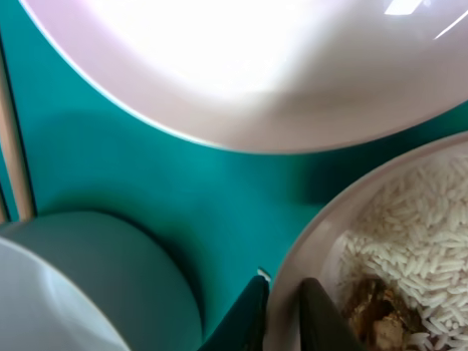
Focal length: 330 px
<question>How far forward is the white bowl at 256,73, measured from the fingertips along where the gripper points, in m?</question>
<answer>Approximately 0.040 m.</answer>
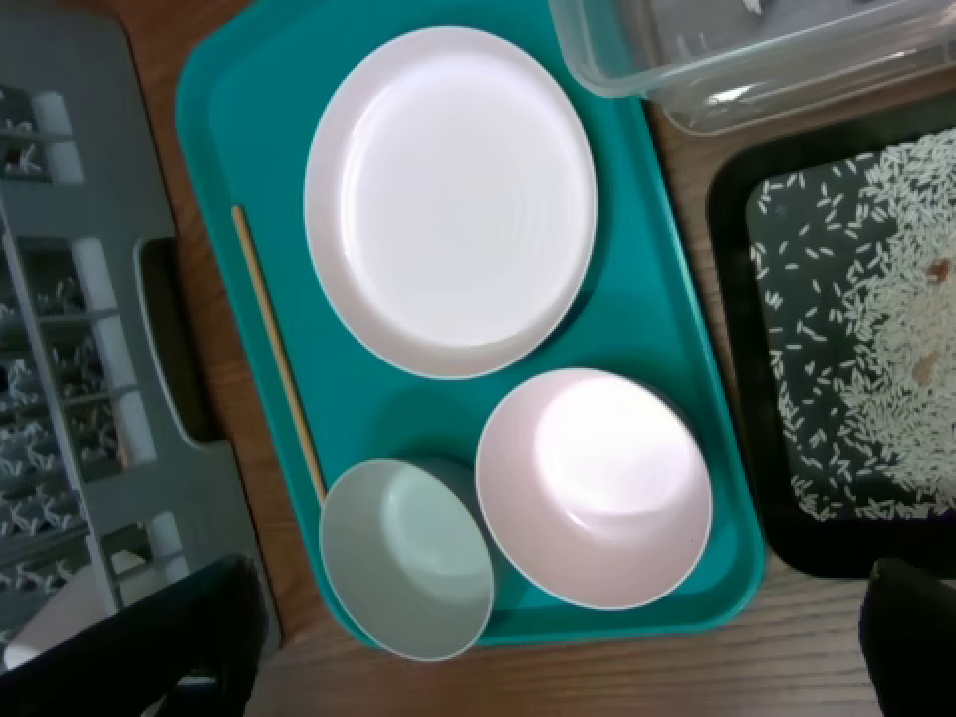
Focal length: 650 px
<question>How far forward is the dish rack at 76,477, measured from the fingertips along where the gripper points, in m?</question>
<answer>Approximately 0.249 m.</answer>
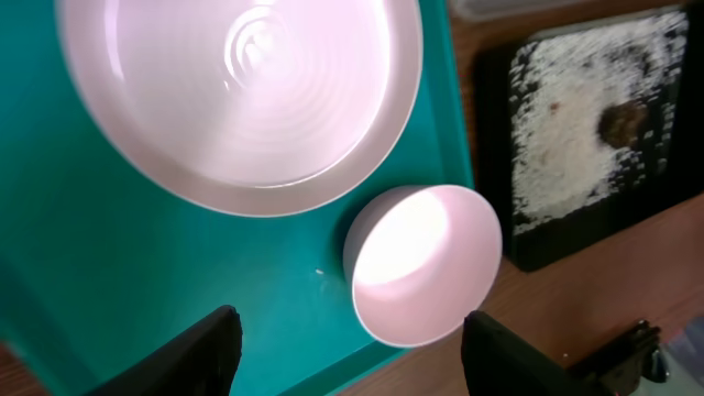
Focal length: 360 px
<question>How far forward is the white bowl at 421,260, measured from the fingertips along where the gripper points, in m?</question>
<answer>Approximately 0.176 m.</answer>
